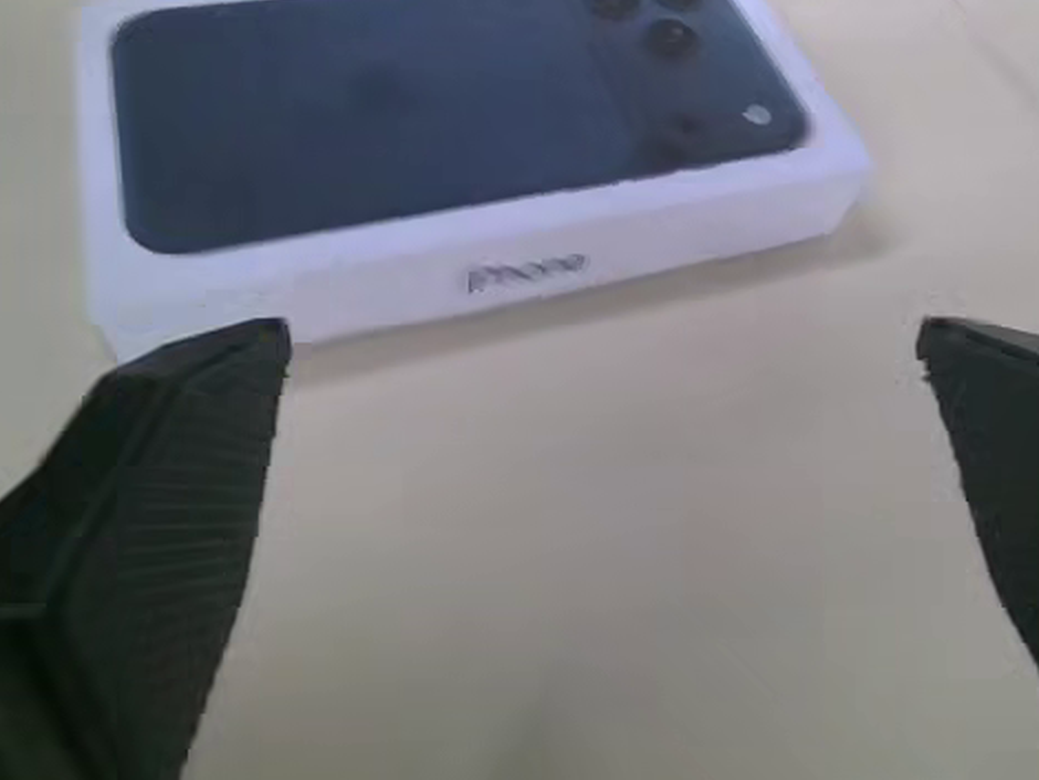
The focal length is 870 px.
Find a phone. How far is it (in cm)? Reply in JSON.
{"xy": [279, 118], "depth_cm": 19.1}
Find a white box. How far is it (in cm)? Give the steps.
Position in the image: (460, 261)
Edge pixels: (82, 177), (838, 112)
Apparent size = √((838 - 82)² + (177 - 112)²) = 759 px
Physical size ≈ 17.5 cm
Distance = focal length · physical size / apparent size = 870 · 17.5 / 759 = 20.1 cm
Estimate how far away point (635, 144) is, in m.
0.204
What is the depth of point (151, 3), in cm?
20.5
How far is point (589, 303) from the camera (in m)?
0.209
